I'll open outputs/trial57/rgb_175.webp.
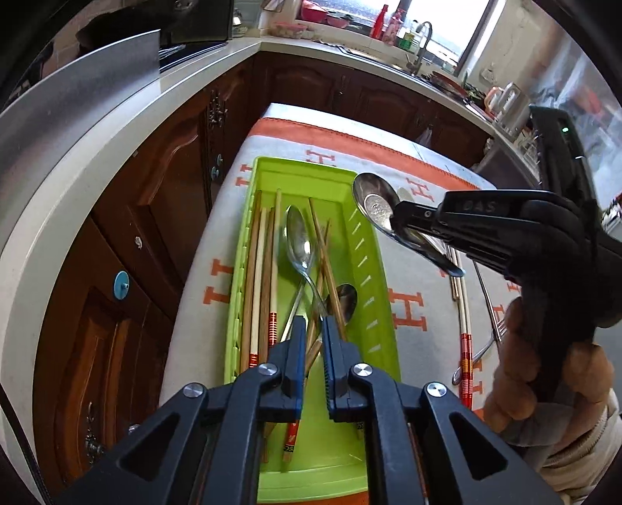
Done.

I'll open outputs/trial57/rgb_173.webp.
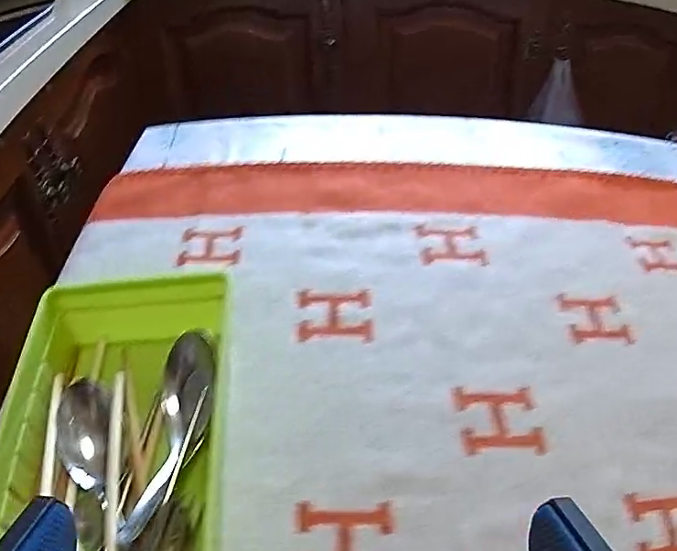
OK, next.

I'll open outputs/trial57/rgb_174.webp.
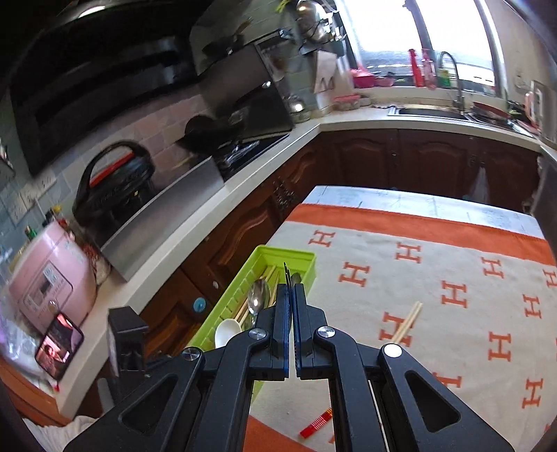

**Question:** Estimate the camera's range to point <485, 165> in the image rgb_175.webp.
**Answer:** It's about 85.6 cm away.

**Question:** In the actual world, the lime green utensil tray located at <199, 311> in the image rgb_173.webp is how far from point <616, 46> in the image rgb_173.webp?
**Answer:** Estimated: 96.9 cm.

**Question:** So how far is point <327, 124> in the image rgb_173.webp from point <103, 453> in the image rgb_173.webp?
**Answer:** ~40.1 cm

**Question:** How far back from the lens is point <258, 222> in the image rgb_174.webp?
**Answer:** About 64.2 cm.

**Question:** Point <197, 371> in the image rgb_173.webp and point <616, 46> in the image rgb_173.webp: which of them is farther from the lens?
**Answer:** It would be point <616, 46> in the image rgb_173.webp.

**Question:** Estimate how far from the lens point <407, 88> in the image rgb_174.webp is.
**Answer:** I'd say 92.4 cm.

